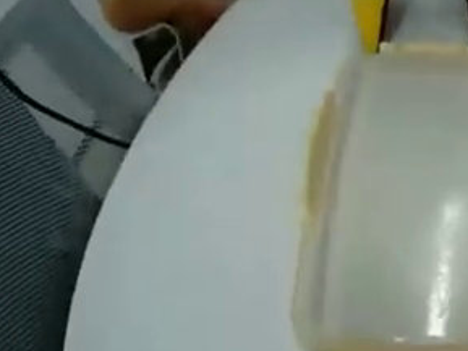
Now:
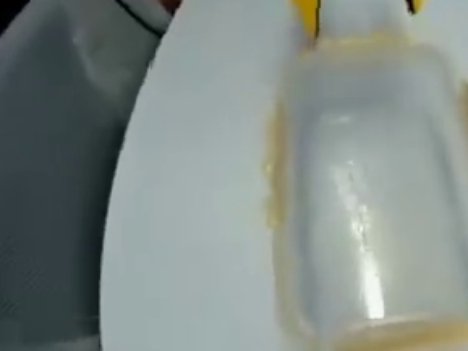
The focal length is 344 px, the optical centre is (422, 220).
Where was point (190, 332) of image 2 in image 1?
out of view
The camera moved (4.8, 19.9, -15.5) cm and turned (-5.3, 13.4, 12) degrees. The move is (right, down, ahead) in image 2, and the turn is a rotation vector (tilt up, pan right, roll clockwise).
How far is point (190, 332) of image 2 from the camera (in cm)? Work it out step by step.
In image 1: out of view, so can't triangulate
Depth ≈ 17.8 cm
